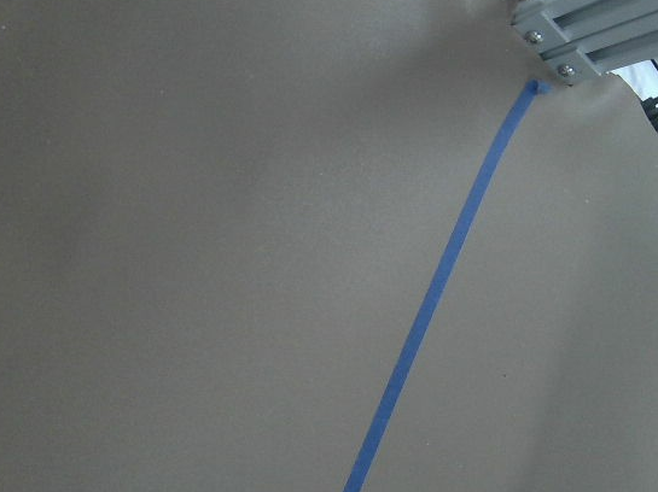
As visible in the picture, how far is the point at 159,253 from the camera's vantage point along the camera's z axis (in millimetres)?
248

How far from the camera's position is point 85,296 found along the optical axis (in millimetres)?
234

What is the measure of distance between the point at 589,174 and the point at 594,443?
0.614ft

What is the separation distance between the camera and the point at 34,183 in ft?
0.739

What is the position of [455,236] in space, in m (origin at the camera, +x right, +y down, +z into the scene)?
(0.074, -0.005, 0.327)

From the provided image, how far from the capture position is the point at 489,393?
34.0 centimetres

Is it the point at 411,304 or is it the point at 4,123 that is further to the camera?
the point at 411,304

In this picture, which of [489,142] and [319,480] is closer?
[319,480]

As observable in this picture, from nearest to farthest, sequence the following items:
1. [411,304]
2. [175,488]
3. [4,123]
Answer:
[4,123] < [175,488] < [411,304]

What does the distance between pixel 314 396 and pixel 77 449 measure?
0.110m

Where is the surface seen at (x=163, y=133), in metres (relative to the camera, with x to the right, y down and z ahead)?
(-0.073, -0.050, 0.249)

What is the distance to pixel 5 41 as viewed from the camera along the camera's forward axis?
0.723 feet

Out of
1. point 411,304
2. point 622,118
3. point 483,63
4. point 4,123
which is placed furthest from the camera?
point 622,118

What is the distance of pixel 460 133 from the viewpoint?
32.8 centimetres

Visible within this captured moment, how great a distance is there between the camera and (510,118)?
13.63 inches

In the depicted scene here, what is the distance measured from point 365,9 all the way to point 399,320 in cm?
16.8

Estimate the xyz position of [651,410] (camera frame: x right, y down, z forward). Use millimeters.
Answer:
(243, 124, 418)

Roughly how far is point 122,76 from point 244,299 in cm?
11.2

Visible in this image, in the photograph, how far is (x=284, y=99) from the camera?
276mm

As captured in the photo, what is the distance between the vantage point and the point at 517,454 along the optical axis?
1.155ft

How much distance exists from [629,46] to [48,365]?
34.1 centimetres

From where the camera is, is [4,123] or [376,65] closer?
[4,123]

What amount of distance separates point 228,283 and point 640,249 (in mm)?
313
